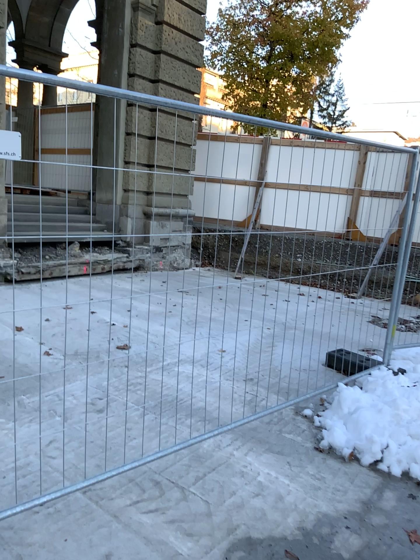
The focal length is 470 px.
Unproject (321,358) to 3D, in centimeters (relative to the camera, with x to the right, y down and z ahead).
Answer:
(107, 81, 443)

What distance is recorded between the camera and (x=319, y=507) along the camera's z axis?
2.40 m

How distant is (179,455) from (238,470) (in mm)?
365

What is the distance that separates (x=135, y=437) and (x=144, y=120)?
1957mm

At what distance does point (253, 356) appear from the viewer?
173 inches

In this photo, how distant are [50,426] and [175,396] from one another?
1.04 m

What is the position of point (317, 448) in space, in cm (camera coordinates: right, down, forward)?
(68, 111, 296)

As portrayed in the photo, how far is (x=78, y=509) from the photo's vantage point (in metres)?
2.28

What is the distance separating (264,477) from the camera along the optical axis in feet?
8.63

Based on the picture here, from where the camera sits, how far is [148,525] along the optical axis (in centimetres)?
222

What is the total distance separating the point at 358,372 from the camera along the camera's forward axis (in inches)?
163

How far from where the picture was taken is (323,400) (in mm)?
3566

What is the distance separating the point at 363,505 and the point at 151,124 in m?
2.18

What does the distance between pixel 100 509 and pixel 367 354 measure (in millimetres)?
2948

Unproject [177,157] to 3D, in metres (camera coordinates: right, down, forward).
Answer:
(-0.15, -0.56, 2.24)

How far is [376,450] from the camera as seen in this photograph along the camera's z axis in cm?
285

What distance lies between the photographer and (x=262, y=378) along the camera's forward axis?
398 cm
